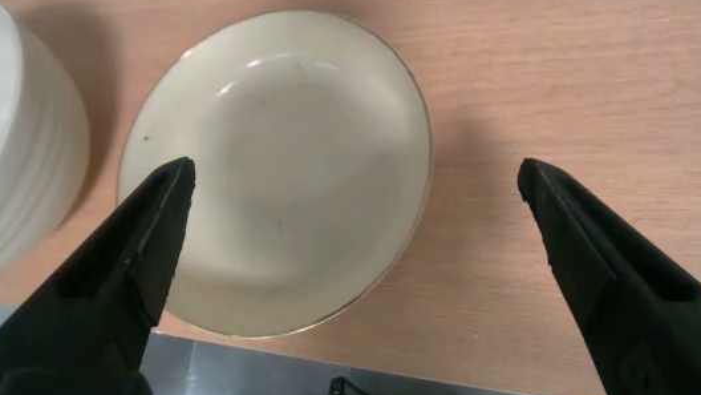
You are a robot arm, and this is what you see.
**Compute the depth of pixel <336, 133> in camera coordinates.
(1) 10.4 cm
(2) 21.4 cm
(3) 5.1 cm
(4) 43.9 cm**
2

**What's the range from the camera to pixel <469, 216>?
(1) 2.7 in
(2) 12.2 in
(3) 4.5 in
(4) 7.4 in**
4

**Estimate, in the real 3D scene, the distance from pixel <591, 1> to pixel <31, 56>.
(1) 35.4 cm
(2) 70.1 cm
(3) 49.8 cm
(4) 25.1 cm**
4

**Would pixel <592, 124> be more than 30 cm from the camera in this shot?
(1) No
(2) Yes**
1

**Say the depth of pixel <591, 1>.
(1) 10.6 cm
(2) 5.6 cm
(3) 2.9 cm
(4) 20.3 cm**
4

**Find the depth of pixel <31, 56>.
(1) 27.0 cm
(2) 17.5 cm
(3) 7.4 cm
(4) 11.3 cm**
2

